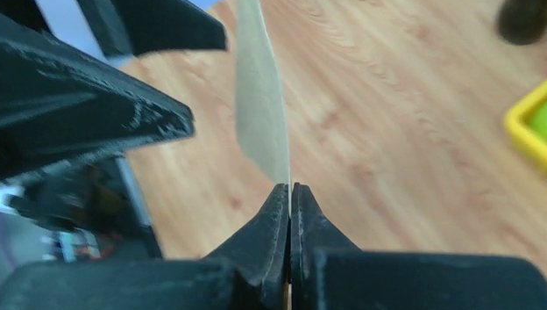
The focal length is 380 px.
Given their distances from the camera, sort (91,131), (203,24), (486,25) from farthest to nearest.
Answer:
(486,25) > (203,24) > (91,131)

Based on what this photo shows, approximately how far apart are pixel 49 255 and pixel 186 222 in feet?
0.71

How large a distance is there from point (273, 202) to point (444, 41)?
1.574 ft

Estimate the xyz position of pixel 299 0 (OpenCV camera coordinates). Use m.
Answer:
(0.043, -0.252, 0.608)

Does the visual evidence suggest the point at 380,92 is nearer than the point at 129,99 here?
No

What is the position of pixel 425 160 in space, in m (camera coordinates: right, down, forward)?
(0.185, 0.006, 0.449)

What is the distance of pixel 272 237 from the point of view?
91 mm

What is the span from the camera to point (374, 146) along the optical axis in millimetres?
475

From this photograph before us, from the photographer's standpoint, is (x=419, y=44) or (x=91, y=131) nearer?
(x=91, y=131)

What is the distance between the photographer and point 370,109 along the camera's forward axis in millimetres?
497

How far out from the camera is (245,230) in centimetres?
9.7

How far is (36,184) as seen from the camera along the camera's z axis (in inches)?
16.56

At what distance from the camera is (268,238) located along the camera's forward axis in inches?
3.56

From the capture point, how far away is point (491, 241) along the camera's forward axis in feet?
1.30

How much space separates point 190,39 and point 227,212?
1.035 feet

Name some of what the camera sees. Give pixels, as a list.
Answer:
- filter (263, 97)

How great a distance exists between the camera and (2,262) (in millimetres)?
578

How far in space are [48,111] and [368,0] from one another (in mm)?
534
